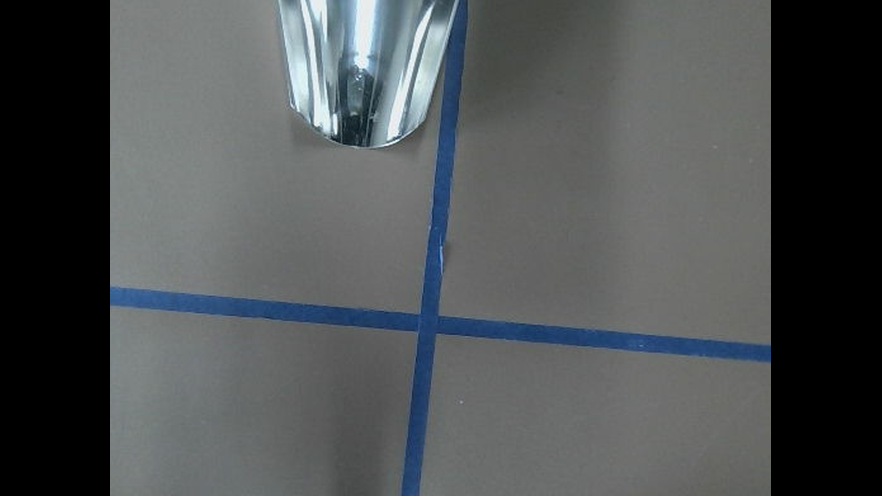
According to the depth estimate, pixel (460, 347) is 0.328 meters from the camera.
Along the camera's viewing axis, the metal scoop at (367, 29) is 0.303 meters out.
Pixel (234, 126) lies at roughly 0.314 meters from the camera.
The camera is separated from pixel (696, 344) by 0.344 meters.
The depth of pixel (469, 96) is 0.329 meters.
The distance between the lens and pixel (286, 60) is 0.307 meters.
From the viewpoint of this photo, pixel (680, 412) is 0.343 meters away.
